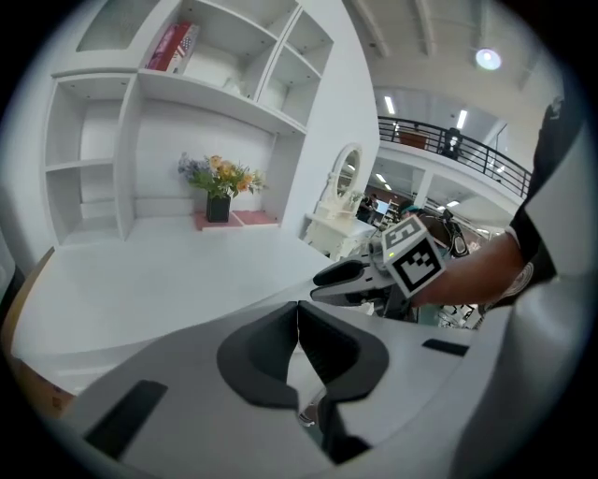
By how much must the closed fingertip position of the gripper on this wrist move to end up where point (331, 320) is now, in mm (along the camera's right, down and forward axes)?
(11, -4, -35)

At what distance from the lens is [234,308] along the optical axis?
0.27 metres

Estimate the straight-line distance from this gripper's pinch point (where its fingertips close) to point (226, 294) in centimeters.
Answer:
27.2

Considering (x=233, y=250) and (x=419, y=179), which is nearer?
(x=233, y=250)

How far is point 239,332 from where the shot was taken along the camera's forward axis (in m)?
0.06

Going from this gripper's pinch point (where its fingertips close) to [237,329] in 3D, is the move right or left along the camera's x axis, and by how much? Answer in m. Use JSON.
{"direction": "left", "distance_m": 0.040}

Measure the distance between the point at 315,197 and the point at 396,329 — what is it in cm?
133.9

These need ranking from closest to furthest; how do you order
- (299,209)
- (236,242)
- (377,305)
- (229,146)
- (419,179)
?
(377,305)
(236,242)
(229,146)
(299,209)
(419,179)

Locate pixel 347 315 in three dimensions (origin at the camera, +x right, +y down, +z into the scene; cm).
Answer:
(3.1, 5.0, 7.9)

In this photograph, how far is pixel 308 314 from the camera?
90 mm

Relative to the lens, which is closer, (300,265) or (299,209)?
(300,265)

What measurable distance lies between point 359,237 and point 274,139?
3.787 ft

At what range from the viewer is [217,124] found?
50.6 centimetres

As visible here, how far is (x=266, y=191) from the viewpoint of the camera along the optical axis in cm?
84.8

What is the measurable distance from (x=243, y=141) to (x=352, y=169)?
142.7 centimetres

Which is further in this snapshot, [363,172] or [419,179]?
[419,179]

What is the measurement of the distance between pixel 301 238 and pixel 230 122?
1.15m

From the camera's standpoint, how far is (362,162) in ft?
5.25

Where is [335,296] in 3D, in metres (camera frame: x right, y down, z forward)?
(0.055, 0.088, 0.194)

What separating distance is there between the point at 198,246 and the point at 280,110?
33.60 inches

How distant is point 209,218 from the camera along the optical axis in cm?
55.0

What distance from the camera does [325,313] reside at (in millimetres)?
84

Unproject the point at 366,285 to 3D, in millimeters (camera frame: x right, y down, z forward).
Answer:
(95, 68, 178)

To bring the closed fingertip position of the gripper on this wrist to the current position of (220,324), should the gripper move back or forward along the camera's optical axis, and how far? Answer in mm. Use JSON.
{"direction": "back", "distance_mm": 43}

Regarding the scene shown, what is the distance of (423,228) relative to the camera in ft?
0.42

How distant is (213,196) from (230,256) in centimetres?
26.2

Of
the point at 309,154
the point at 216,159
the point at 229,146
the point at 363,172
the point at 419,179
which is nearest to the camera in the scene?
the point at 216,159
